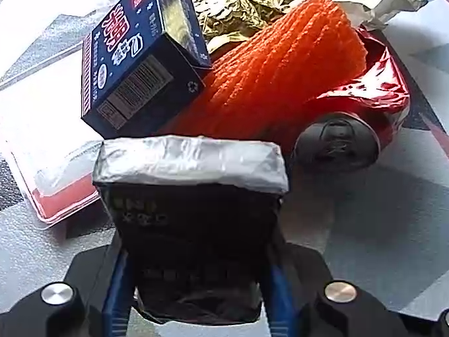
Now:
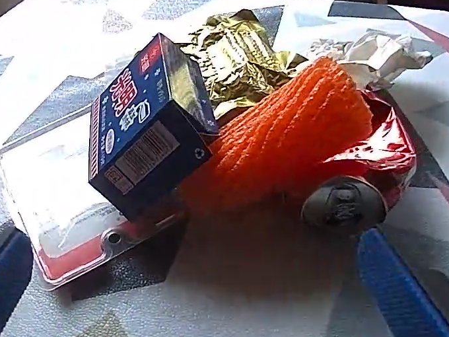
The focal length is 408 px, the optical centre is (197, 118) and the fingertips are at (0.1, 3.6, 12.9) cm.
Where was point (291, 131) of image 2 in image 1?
[285, 65]
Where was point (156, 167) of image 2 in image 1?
[149, 101]
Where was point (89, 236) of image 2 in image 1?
[82, 173]
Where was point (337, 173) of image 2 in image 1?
[330, 109]
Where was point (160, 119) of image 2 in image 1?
[153, 52]
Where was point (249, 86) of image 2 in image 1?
[243, 21]
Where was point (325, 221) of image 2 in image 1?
[318, 158]
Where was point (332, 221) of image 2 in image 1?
[325, 157]
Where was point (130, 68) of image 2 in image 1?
[122, 3]
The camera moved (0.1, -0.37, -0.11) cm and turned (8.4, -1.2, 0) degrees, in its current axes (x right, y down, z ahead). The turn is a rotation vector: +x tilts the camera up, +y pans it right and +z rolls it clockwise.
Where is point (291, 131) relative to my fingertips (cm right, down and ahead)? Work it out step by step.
Match in image 1: (285, 65)
Lens distortion: small
Corrected for the turn = (285, 65) rotated by (-8.4, 1.2, 0) degrees = (293, 125)
Disparity in y = 125 - 131 = -6 px, too small to triangulate
Depth by eye ~ 19.9 cm
Right of the camera = (x - centre x) * depth / focal length = (291 - 197) * 19.9 / 408 = 4.6 cm
Down from the camera = (y - centre y) * depth / focal length = (131 - 118) * 19.9 / 408 = 0.6 cm
From the fingertips = (right, down, depth) - fingertips = (4.6, 0.6, 19.9) - (0.1, 3.6, 12.9) = (4.5, -3.0, 7.0) cm
Between the fingers? no
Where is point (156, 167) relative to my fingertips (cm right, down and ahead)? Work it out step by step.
Match in image 1: (149, 101)
Lens distortion: small
Corrected for the turn = (149, 101) rotated by (-8.4, 1.2, 0) degrees = (157, 161)
Disparity in y = 161 - 167 = -6 px, too small to triangulate
Depth by eye ~ 22.5 cm
Right of the camera = (x - centre x) * depth / focal length = (156 - 197) * 22.5 / 408 = -2.3 cm
Down from the camera = (y - centre y) * depth / focal length = (167 - 118) * 22.5 / 408 = 2.7 cm
From the fingertips = (right, down, depth) - fingertips = (-2.3, 2.7, 22.5) - (0.1, 3.6, 12.9) = (-2.4, -0.9, 9.6) cm
Between the fingers? no
